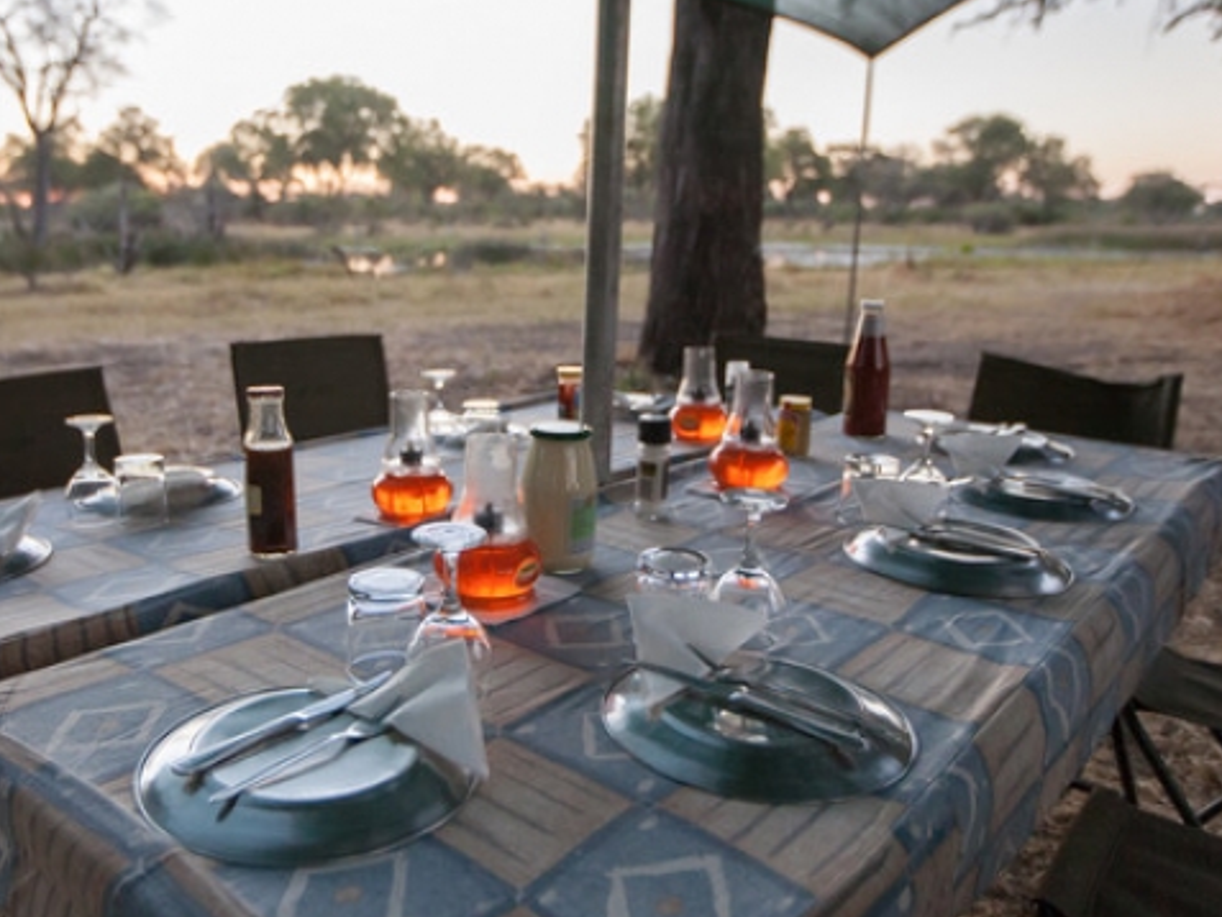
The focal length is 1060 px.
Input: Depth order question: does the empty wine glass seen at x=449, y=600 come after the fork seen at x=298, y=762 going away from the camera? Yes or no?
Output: yes
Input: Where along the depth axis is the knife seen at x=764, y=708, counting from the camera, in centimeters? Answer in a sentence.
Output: The camera sees the knife seen at x=764, y=708 at a depth of 80.2 centimeters.
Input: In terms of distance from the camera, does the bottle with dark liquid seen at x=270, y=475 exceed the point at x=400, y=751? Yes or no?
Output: yes
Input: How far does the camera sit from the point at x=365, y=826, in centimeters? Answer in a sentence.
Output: The point at x=365, y=826 appears at a camera distance of 68.8 centimeters.
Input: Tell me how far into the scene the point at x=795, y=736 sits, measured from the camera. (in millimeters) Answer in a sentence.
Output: The estimated depth of the point at x=795, y=736 from the camera is 787 millimeters.
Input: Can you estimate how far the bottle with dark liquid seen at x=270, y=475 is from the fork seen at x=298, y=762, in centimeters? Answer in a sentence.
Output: Between the fork seen at x=298, y=762 and the bottle with dark liquid seen at x=270, y=475, the distance is 50.5 centimeters.
